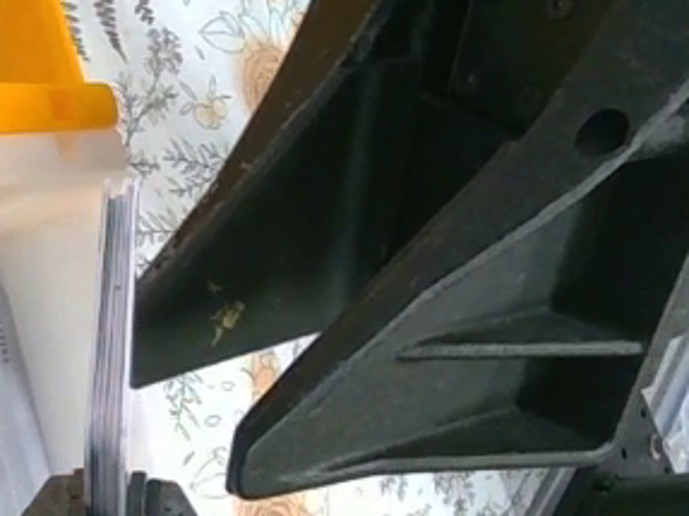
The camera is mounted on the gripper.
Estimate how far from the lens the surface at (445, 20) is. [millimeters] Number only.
214
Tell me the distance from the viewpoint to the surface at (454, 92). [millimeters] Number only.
218
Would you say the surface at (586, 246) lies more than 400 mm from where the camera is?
No.
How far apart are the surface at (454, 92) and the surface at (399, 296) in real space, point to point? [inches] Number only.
2.5
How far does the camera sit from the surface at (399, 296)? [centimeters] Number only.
17.0
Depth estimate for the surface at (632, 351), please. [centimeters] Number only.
19.5
